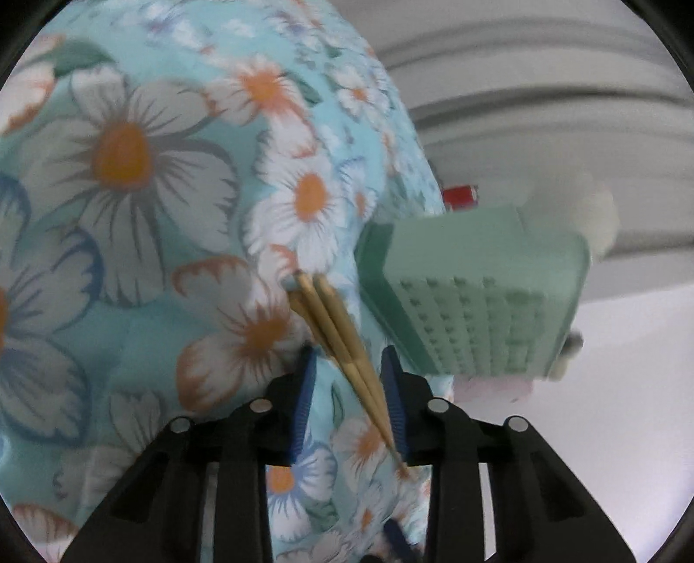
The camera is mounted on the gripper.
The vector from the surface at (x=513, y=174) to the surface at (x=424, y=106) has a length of 57.2 centimetres.
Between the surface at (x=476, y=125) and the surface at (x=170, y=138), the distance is 109.9 centimetres.
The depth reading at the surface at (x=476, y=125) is 82.1 centimetres.
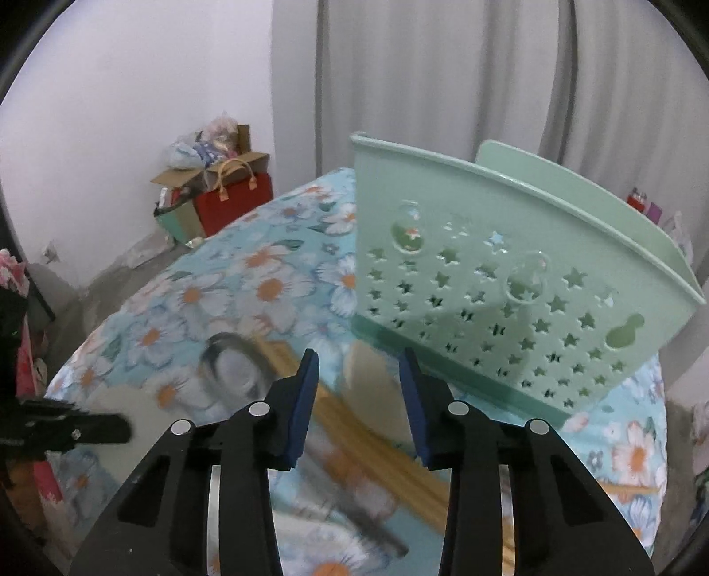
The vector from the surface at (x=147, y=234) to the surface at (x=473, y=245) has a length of 174.5 centimetres.
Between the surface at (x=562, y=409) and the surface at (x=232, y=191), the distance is 128.8 centimetres.
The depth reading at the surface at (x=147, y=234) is 121.4 centimetres.
